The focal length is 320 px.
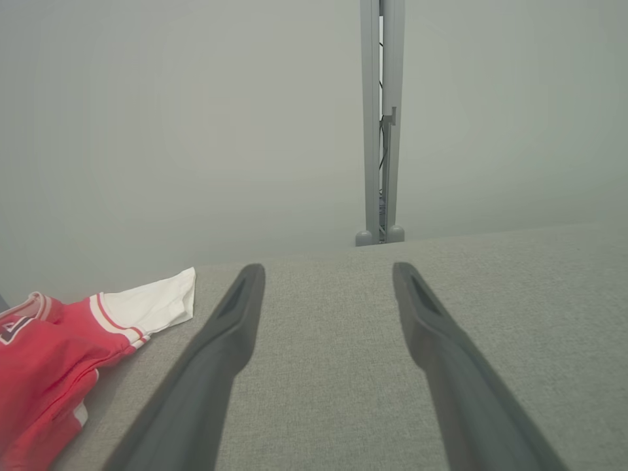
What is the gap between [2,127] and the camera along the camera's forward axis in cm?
62.9

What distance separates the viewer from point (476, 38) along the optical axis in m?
0.56

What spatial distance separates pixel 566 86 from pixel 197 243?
836 mm

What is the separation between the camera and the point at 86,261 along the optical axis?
30.71 inches

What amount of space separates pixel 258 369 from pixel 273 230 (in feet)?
1.58

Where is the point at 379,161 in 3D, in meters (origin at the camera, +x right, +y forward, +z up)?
(0.136, 0.672, 0.155)

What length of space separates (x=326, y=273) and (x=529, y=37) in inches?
22.54

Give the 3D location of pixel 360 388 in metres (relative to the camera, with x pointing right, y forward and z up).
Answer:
(0.036, 0.247, -0.122)

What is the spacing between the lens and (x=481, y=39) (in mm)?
561

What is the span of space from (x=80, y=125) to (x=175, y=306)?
0.49 metres

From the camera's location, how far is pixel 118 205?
709 mm

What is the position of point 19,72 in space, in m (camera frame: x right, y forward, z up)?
(-0.522, 0.583, 0.289)

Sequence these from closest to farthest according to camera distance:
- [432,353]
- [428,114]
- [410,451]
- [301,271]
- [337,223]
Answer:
[432,353]
[410,451]
[301,271]
[428,114]
[337,223]

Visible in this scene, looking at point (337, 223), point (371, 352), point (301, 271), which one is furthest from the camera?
point (337, 223)

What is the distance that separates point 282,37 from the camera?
0.56 metres

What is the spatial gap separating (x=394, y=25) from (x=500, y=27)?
0.19m

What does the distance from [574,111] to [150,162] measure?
860mm

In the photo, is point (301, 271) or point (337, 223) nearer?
point (301, 271)

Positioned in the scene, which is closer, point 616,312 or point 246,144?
point 616,312

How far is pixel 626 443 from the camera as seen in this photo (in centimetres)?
18.3

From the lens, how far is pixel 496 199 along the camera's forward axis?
71.2cm

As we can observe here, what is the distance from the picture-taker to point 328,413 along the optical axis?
0.23 metres

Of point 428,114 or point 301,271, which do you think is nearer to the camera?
point 301,271
